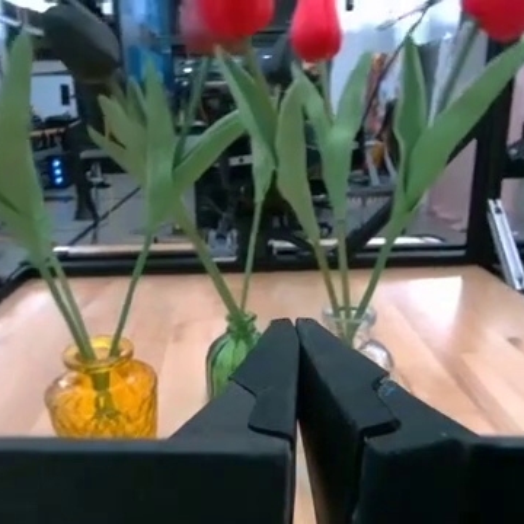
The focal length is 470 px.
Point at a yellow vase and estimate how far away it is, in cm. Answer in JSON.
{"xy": [104, 393], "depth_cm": 30.3}
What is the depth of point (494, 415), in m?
0.40
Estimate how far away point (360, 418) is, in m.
0.06
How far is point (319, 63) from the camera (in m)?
0.33
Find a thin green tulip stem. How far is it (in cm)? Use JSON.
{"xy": [472, 29], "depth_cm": 22.5}
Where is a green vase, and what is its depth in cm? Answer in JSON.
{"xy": [236, 342], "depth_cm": 40.7}
